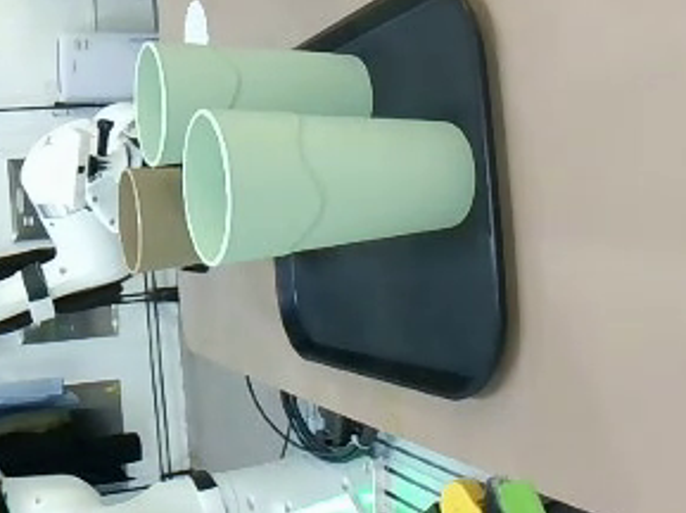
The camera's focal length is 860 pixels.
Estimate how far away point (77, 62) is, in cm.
424.3
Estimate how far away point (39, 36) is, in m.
4.216
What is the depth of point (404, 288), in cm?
58.5
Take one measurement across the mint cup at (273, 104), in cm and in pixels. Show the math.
Actual size ≈ 16.9 cm
Endpoints: (136, 104), (371, 104)
Size in the image = 371 − 136 = 235 px
